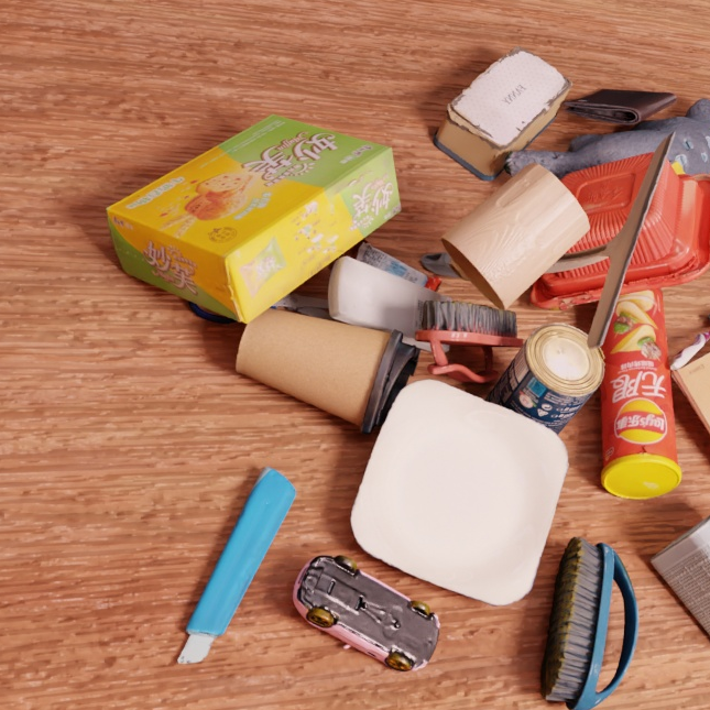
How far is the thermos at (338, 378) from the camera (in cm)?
86.3
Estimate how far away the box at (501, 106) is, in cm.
113.1
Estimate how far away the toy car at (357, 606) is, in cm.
77.8
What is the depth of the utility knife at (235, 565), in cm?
77.5
